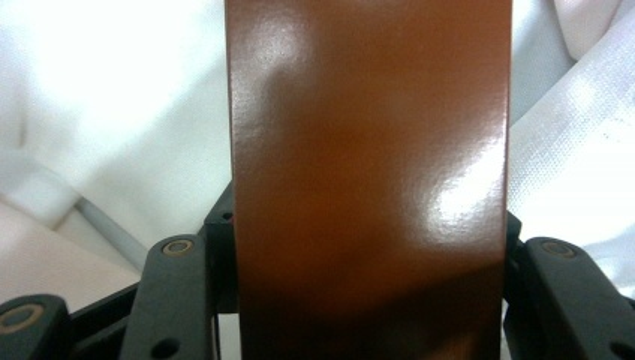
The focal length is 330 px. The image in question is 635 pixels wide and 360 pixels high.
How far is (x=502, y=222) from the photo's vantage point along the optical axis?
6.8 cm

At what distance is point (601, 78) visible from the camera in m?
0.10

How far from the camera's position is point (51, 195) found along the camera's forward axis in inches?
5.46

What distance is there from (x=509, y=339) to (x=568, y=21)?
0.12 meters

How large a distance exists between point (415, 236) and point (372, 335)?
24mm

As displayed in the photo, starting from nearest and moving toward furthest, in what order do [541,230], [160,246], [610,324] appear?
[610,324] < [160,246] < [541,230]

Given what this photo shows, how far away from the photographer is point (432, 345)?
0.07m

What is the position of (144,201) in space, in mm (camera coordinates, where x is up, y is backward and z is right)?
(-10, -144, -77)

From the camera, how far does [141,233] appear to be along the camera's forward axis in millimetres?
148

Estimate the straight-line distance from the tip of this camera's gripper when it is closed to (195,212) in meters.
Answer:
0.07

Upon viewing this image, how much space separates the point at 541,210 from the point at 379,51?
0.08 metres

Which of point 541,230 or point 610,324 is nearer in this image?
point 610,324

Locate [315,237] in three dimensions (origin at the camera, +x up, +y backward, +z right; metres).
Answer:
(-0.012, -0.069, -0.001)

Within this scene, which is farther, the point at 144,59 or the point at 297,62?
the point at 144,59

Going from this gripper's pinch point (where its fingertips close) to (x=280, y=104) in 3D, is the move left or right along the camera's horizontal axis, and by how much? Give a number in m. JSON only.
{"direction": "left", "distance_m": 0.017}

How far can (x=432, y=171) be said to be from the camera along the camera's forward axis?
0.07 metres

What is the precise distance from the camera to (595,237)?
4.06 inches

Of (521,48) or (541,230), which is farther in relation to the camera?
(521,48)

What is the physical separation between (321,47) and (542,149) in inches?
3.28

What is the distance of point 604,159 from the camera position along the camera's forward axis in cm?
9.6

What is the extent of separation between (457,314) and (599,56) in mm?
94

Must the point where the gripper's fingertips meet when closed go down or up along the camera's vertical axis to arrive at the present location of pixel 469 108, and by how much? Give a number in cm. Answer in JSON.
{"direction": "up", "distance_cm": 2.2}

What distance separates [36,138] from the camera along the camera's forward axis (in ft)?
0.43

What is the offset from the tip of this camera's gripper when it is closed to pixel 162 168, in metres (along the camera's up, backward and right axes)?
(0.012, -0.028, -0.077)

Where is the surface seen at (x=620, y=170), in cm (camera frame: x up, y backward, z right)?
(0.3, -9.6, 9.1)

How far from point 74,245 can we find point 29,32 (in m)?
0.08

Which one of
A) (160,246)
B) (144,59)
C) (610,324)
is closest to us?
(610,324)
